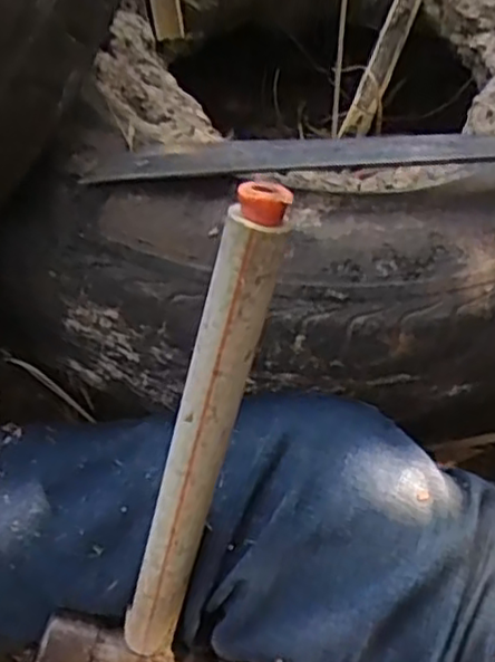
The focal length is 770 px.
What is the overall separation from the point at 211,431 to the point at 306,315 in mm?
109

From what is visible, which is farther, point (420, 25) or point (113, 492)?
point (420, 25)

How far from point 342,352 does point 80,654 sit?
218 millimetres

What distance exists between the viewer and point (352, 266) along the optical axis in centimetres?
41.8

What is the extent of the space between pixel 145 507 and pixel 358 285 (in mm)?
163

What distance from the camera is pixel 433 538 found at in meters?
0.364

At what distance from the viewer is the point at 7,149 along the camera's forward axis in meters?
0.420

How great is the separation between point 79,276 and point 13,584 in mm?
176

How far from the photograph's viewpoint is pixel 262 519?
0.382 meters

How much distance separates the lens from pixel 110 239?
0.439 metres

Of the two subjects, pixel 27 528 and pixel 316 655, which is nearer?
pixel 316 655

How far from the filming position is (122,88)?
57.2 centimetres

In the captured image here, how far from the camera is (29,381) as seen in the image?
0.618 metres

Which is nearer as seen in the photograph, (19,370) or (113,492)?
(113,492)

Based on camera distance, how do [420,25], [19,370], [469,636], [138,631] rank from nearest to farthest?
[469,636]
[138,631]
[19,370]
[420,25]

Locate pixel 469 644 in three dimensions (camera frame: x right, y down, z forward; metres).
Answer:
(0.105, 0.147, 0.347)

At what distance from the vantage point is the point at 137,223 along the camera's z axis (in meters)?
0.439

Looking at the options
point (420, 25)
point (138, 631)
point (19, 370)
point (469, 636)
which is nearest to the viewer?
point (469, 636)

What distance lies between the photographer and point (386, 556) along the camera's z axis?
364mm

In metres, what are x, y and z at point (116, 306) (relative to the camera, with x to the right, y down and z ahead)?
(-0.073, -0.013, 0.444)

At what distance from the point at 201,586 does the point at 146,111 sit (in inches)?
13.14

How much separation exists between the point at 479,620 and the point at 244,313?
7.42 inches

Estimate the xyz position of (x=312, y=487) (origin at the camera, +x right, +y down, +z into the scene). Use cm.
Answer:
(3.2, 7.8, 37.9)
